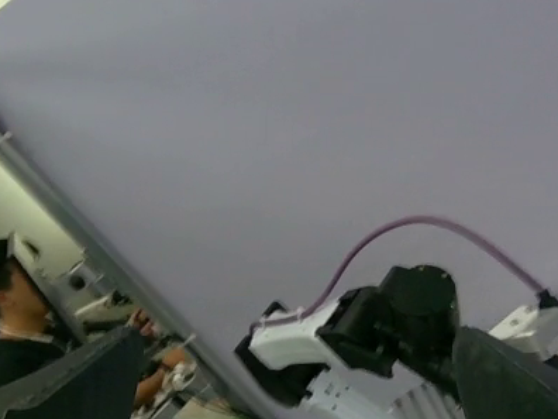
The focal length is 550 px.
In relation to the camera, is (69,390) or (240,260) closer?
(69,390)

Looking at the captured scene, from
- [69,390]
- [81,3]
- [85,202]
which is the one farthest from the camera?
[85,202]

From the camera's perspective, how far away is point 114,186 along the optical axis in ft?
2.862

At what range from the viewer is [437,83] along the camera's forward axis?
2.813 feet

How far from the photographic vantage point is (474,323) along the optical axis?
1.011 meters

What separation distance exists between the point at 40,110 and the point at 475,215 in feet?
2.327

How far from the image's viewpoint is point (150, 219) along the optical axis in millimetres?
894

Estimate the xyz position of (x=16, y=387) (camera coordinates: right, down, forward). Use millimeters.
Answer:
(-47, 32, 97)

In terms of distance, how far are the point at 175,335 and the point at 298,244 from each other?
26.4 cm

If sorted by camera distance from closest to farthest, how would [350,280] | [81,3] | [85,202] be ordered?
[81,3], [85,202], [350,280]

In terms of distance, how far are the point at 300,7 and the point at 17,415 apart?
2.602ft

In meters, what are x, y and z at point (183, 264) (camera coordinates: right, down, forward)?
(-0.158, 0.093, 0.925)

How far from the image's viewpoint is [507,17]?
2.731ft

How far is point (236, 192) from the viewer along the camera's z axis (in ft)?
2.919

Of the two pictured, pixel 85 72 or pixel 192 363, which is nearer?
pixel 85 72

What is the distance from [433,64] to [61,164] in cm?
58.3

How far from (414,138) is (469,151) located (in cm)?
9.7

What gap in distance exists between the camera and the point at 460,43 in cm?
84.0

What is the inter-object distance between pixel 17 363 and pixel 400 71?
4.279 ft

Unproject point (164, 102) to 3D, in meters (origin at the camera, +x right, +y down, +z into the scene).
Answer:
(-0.168, -0.156, 0.835)

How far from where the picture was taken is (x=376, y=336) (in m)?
0.524

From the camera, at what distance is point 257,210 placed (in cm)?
90.3

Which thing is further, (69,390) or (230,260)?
(230,260)
